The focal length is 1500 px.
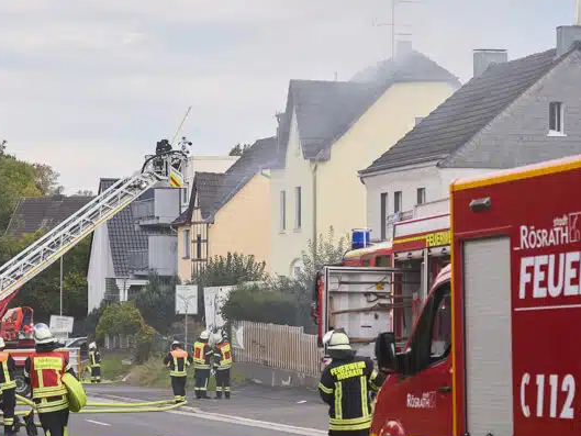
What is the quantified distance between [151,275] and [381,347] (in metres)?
63.0

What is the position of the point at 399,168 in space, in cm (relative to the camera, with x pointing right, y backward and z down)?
(327, -4493, -148)

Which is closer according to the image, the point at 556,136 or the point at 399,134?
the point at 556,136

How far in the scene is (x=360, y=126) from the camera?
52625 millimetres

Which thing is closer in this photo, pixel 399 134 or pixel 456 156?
pixel 456 156

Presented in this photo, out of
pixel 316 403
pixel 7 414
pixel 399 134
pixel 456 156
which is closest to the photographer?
pixel 7 414

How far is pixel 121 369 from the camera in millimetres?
55679

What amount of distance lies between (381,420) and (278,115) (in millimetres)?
51986

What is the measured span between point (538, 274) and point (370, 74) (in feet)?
152

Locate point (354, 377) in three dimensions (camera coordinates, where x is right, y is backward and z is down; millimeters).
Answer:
(637, -14933, 1593)

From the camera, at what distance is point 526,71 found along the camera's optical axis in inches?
1736

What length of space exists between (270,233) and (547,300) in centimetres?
5514

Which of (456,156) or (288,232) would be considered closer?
(456,156)

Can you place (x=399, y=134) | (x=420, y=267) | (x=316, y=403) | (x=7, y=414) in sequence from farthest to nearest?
(x=399, y=134) > (x=316, y=403) > (x=7, y=414) > (x=420, y=267)

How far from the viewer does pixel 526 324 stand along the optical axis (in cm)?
989

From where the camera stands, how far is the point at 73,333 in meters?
79.0

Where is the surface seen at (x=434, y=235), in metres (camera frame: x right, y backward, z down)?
(1.48, -15.40, 0.18)

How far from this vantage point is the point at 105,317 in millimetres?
60904

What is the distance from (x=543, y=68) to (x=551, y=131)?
182 cm

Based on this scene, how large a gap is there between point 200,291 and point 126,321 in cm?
324

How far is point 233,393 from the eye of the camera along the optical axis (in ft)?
130

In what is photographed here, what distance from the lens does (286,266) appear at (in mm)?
56047

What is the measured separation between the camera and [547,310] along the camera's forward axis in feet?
31.5
